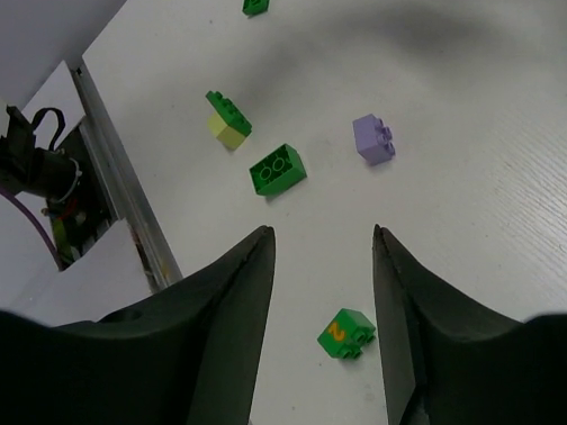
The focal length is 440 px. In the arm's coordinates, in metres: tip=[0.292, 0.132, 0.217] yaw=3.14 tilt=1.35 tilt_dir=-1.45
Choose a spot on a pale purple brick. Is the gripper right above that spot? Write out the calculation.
Pale purple brick: pixel (372, 136)
Where the gripper would land: (467, 316)
Offset right in the image: about -0.054 m
Offset up in the image: about 0.144 m
Image right, in the arm's axes = (cos(yaw), sin(yaw)) = (cos(3.14), sin(3.14)) = (-1.000, 0.002)
Image up, in the arm's axes = (-sin(yaw), cos(yaw)) = (-0.002, -1.000)
Move = offset right * image right + offset up * image up = -0.054 * (-1.000, 0.002) + 0.144 * (-0.002, -1.000) = (0.054, -0.144) m
Target = tip + move = (0.292, 0.132) + (0.054, -0.144) = (0.346, -0.012) m
Length of the move = sqrt(0.054^2 + (-0.144)^2) = 0.154 m
Lined up (within 0.02 m)? 0.154 >= 0.02, so no
